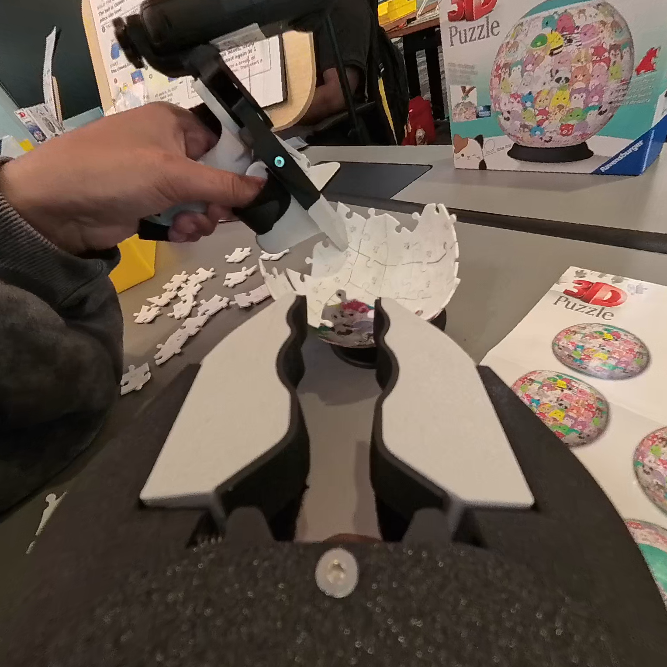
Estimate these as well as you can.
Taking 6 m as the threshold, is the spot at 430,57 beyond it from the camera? No
